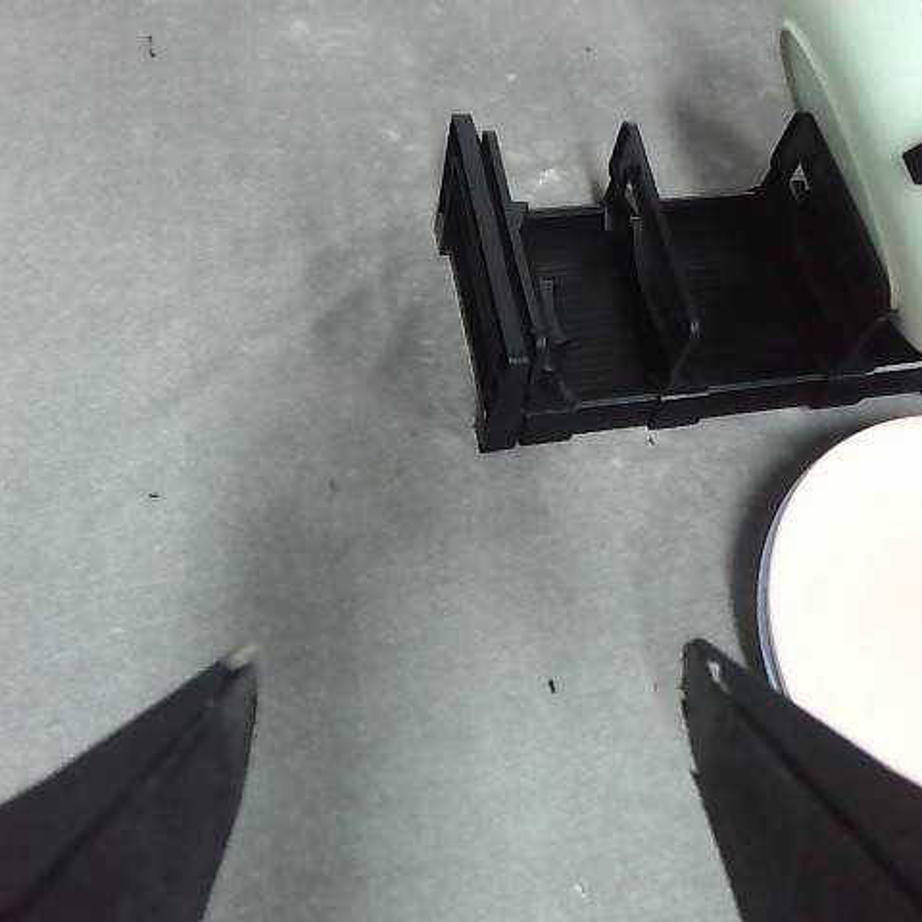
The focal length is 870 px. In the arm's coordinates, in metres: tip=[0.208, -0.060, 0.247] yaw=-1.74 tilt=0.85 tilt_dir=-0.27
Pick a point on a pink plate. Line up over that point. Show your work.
Pink plate: at (917, 586)
Going straight down, the gripper lands at: (412, 827)
Error right in the image: about 0.219 m
Error up in the image: about 0.098 m
Image right, in the arm's axes = (cos(yaw), sin(yaw)) = (cos(-1.74), sin(-1.74)) = (-0.168, -0.986)
Image up, in the arm's axes = (-sin(yaw), cos(yaw)) = (0.986, -0.168)
Move = error right * image right + error up * image up = 0.219 * (-0.168, -0.986) + 0.098 * (0.986, -0.168) = (0.060, -0.232) m
Goal = tip + move = (0.208, -0.060) + (0.060, -0.232) = (0.268, -0.292) m
Length of the move = sqrt(0.060^2 + (-0.232)^2) = 0.240 m
Lined up before moving (within 0.02 m)? 0.240 >= 0.02, so no
